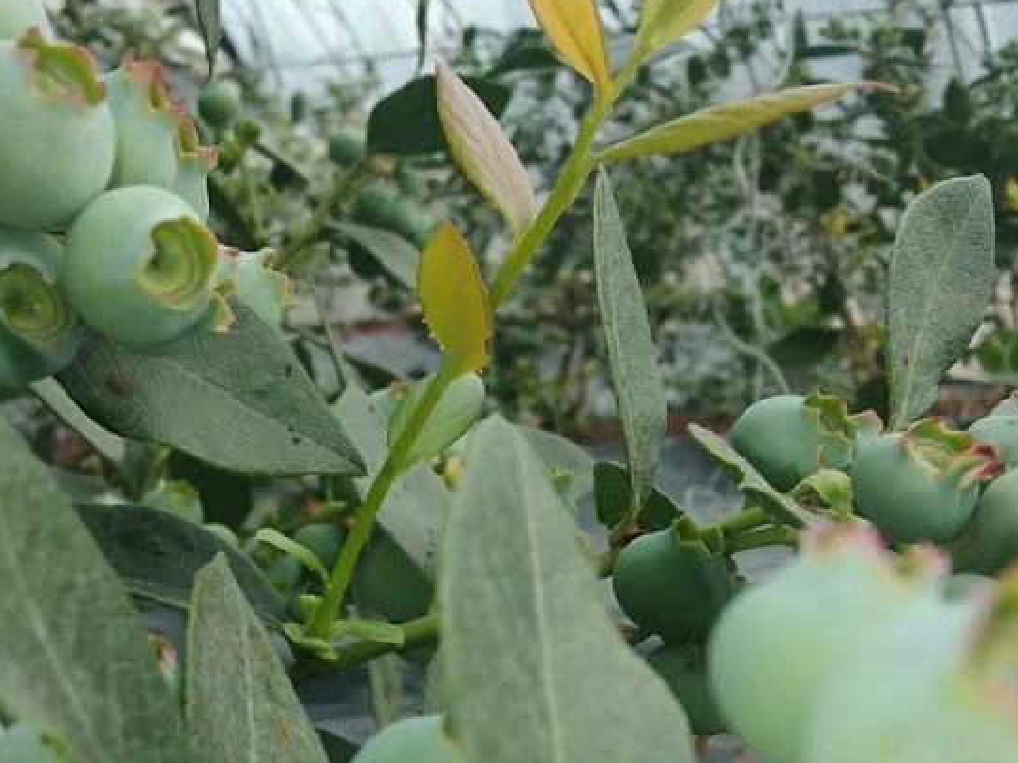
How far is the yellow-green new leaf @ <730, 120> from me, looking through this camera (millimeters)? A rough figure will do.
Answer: 207
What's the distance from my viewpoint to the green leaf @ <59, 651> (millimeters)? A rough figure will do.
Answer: 127
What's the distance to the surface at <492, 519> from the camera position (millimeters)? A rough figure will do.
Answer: 130
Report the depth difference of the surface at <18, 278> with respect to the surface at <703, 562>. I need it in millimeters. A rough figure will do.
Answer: -37
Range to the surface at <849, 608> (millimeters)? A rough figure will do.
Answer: 117
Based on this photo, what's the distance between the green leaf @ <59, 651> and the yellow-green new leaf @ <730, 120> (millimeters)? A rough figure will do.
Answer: 103
